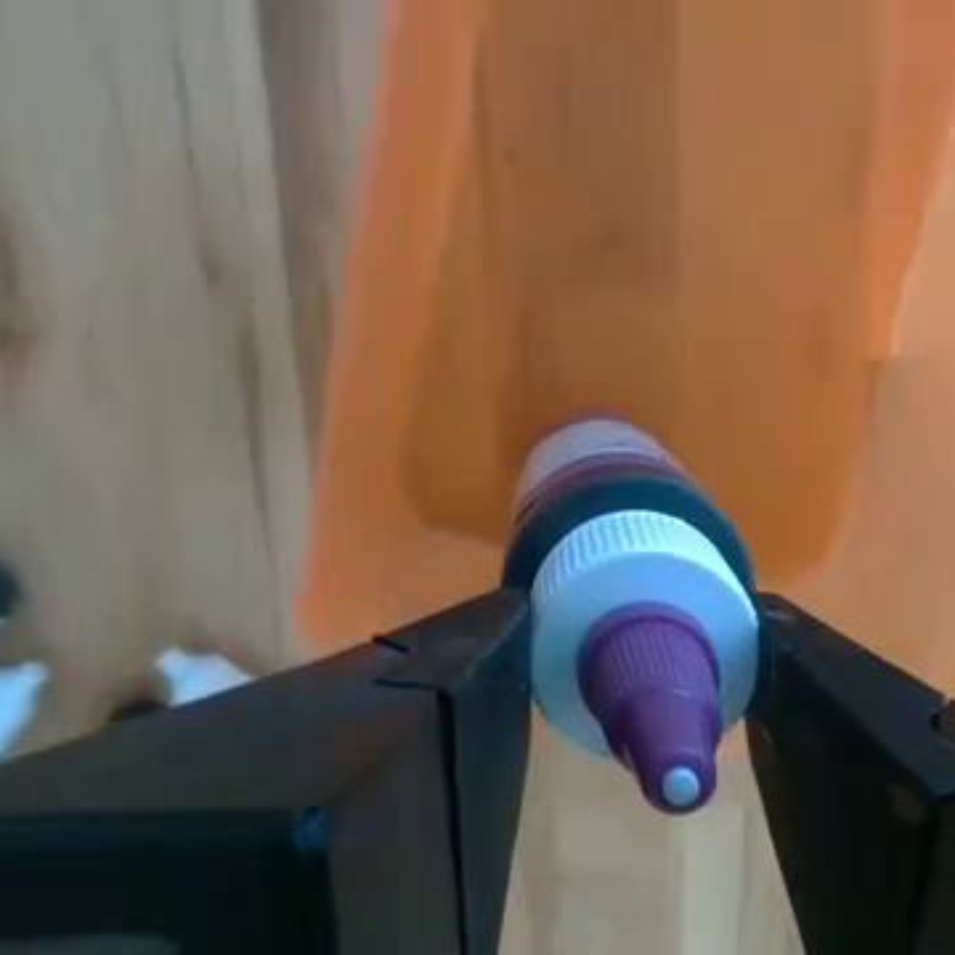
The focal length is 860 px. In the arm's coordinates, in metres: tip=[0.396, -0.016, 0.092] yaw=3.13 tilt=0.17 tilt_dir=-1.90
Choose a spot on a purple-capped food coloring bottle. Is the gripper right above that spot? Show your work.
Purple-capped food coloring bottle: at (611, 598)
Where the gripper would land: (648, 625)
Offset right in the image ≈ -0.006 m
Offset up in the image ≈ 0.008 m
Image right, in the arm's axes = (cos(yaw), sin(yaw)) = (cos(3.13), sin(3.13)) = (-1.000, 0.012)
Image up, in the arm's axes = (-sin(yaw), cos(yaw)) = (-0.012, -1.000)
Move = offset right × image right + offset up × image up = -0.006 × (-1.000, 0.012) + 0.008 × (-0.012, -1.000) = (0.006, -0.008) m
Target = tip + move = (0.396, -0.016) + (0.006, -0.008) = (0.402, -0.024) m
Length of the move = √(0.006² + (-0.008)²) = 0.010 m
Lined up (within 0.02 m)? 0.010 < 0.02, so yes
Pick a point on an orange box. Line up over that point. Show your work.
Orange box: at (706, 240)
Where the gripper would land: (648, 625)
Offset right in the image ≈ 0.025 m
Offset up in the image ≈ 0.054 m
Image right, in the arm's axes = (cos(yaw), sin(yaw)) = (cos(3.13), sin(3.13)) = (-1.000, 0.012)
Image up, in the arm's axes = (-sin(yaw), cos(yaw)) = (-0.012, -1.000)
Move = offset right × image right + offset up × image up = 0.025 × (-1.000, 0.012) + 0.054 × (-0.012, -1.000) = (-0.026, -0.054) m
Target = tip + move = (0.396, -0.016) + (-0.026, -0.054) = (0.370, -0.070) m
Length of the move = √((-0.026)² + (-0.054)²) = 0.060 m
Lined up before moving (within 0.02 m)? 0.060 ≥ 0.02, so no
